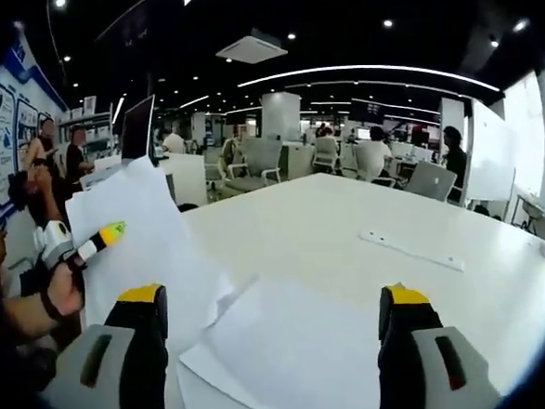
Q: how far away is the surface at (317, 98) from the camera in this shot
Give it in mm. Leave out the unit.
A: 4964
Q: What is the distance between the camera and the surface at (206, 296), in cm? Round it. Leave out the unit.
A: 26
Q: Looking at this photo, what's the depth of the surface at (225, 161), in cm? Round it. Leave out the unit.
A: 254
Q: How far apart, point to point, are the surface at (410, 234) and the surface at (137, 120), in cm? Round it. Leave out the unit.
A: 100
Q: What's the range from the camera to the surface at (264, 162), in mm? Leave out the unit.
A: 2465
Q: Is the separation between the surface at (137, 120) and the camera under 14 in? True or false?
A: False.
